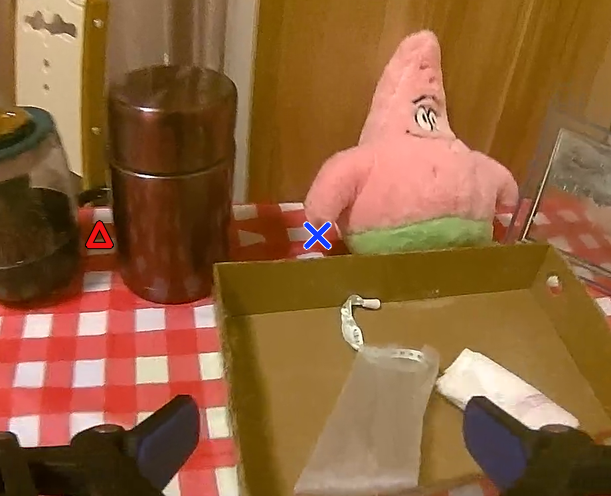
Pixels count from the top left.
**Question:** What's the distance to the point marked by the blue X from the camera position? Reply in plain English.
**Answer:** 53.9cm from the camera.

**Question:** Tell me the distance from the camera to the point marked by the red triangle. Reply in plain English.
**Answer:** Approximately 51.1cm.

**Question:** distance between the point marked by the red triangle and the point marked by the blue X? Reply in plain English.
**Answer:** 24.0cm or so.

